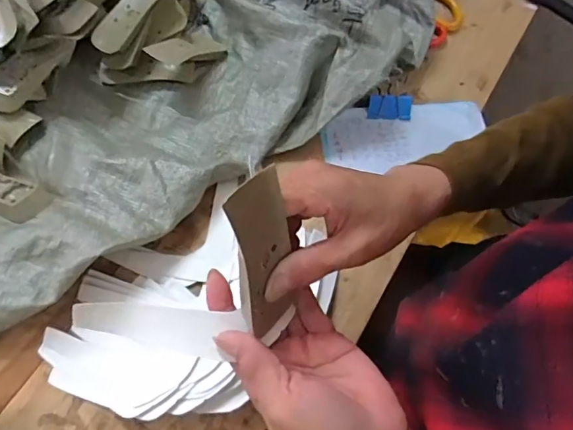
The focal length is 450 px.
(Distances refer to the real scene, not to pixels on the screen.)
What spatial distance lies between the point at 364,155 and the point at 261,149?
119 millimetres

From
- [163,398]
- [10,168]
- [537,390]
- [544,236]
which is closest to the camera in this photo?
[537,390]

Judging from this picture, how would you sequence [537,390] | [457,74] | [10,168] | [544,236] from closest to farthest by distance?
1. [537,390]
2. [544,236]
3. [10,168]
4. [457,74]

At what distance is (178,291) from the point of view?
1.429 ft

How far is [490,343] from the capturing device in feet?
0.76

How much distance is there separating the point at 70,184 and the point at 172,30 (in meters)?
0.22

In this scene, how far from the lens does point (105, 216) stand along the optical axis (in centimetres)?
43.1

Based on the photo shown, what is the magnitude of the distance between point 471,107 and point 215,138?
12.06 inches

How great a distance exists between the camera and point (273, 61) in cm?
50.9

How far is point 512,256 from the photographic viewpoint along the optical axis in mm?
282

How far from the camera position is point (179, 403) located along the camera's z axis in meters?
0.37

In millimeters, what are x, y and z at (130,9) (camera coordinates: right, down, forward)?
(-175, -232, 516)

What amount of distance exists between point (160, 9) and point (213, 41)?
0.07 metres

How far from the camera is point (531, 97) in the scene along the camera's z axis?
3.032ft

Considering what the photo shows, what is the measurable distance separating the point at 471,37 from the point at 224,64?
33.0 centimetres

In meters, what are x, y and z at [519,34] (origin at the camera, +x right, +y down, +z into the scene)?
(0.313, -0.242, 0.599)

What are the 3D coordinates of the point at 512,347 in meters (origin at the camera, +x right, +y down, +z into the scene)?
(0.114, 0.067, 0.225)

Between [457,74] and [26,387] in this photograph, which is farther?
[457,74]

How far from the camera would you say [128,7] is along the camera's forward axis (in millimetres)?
517

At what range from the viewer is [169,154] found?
1.564 ft

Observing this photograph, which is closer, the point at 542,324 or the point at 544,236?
the point at 542,324

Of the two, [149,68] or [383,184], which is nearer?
[383,184]

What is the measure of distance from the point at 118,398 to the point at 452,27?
1.906ft
